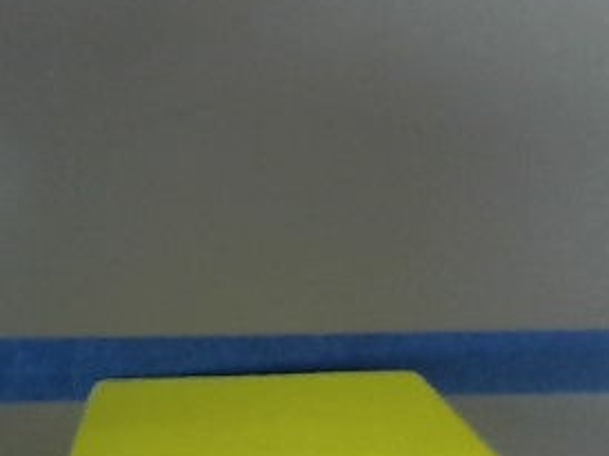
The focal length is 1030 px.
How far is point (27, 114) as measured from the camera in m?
0.150

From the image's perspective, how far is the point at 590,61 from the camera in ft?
0.536

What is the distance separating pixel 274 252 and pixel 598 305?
0.170 ft

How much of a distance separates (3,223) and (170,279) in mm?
27

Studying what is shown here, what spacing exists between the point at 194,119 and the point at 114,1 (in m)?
0.021

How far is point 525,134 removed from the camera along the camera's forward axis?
0.163 meters

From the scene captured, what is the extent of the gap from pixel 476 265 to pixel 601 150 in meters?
0.026

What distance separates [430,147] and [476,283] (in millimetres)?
22

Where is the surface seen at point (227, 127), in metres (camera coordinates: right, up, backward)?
(-0.012, 0.015, -0.155)

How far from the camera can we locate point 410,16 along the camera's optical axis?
158 mm

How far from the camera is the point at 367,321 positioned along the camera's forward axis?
0.162m

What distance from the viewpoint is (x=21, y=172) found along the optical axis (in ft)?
0.494

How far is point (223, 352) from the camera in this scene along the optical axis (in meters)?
0.158

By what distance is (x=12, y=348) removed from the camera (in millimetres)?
153

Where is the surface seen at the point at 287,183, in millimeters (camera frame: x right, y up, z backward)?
(-3, 7, -157)

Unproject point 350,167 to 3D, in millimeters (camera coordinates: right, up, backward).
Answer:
(7, 9, -159)

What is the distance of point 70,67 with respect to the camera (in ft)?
0.494
